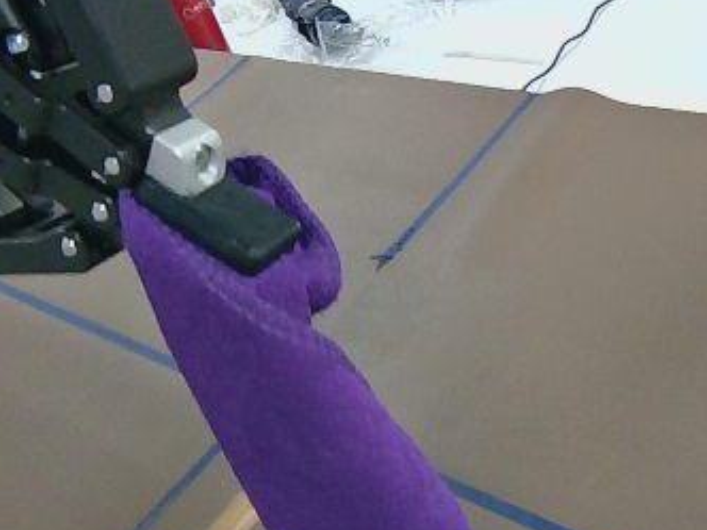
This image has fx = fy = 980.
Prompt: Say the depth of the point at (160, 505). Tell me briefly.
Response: Roughly 682 mm from the viewpoint.

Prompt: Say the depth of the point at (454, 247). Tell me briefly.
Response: Roughly 778 mm from the viewpoint.

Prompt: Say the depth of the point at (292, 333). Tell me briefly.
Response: Roughly 232 mm from the viewpoint.

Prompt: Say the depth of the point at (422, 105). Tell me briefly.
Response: Roughly 956 mm from the viewpoint.

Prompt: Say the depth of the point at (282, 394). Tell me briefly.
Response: Roughly 235 mm from the viewpoint.

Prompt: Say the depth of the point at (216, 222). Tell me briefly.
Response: Roughly 241 mm from the viewpoint.

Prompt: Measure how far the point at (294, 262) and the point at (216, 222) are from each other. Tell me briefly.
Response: 21 mm

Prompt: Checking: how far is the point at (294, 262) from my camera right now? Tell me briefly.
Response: Approximately 240 mm.

